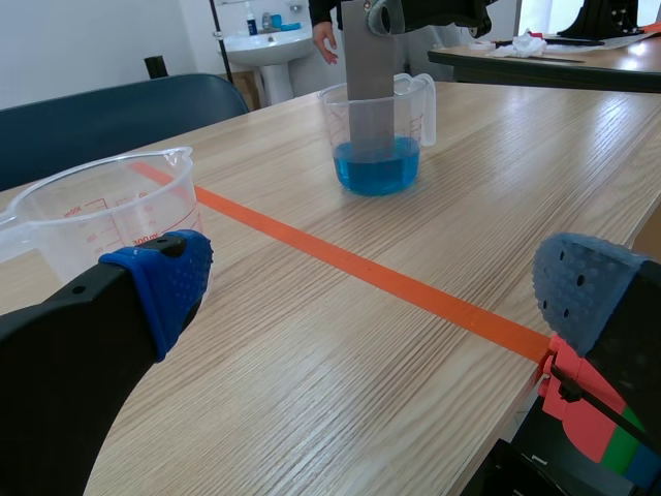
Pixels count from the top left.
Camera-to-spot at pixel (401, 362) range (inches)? approximately 8.0 inches
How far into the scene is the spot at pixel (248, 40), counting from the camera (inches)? approximately 88.5 inches
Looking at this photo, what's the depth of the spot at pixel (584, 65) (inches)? approximately 30.4 inches
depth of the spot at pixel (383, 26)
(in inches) approximately 11.9 inches
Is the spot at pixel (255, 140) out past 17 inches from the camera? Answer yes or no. yes
